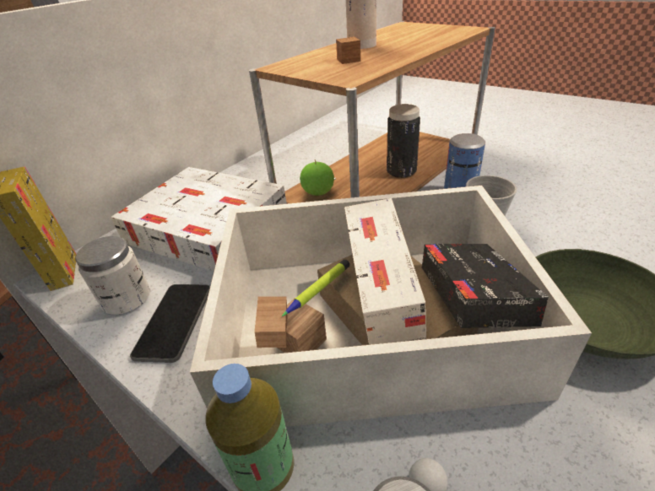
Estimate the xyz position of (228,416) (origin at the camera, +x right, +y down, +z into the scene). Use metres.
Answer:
(-0.084, 0.145, 0.341)

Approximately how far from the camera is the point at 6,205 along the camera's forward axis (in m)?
0.595

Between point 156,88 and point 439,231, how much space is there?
621 mm

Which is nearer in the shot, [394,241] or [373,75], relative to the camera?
[394,241]

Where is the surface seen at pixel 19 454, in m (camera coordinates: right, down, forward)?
(-0.950, 0.646, 1.242)

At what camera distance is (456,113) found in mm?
1205

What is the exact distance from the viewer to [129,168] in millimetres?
820

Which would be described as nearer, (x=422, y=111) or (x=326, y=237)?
(x=326, y=237)

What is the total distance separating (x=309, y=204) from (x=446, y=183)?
33.7cm

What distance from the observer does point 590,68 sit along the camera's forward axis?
1188 millimetres

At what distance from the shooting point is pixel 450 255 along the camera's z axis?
0.536 metres

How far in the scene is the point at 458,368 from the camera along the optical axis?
0.421 metres

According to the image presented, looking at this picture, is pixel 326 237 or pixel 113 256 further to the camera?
pixel 326 237

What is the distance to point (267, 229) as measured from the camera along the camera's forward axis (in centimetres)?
64.8

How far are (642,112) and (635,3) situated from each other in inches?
11.02

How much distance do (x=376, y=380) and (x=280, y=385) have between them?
10.1cm

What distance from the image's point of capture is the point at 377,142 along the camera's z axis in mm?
1054
